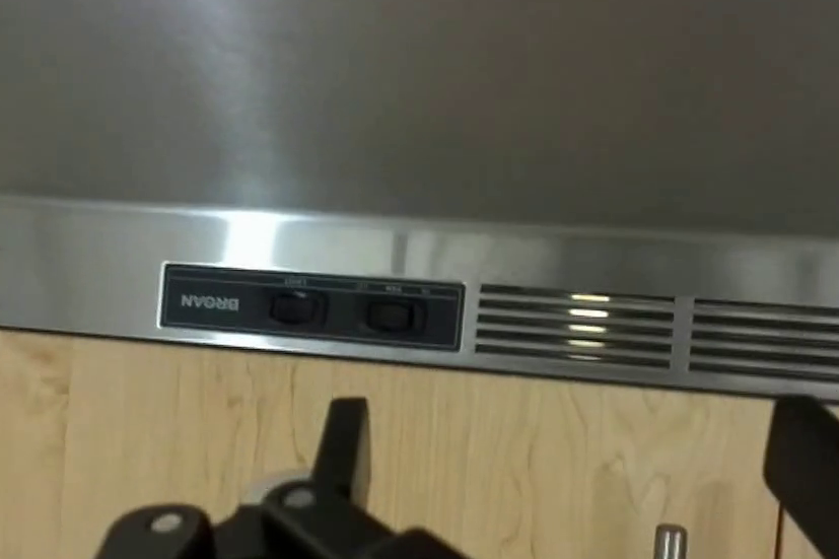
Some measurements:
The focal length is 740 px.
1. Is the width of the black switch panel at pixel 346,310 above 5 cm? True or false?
False
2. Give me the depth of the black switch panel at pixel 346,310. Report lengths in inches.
Depth: 13 in.
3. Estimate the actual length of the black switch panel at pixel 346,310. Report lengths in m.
Around 0.14 m, longest side.
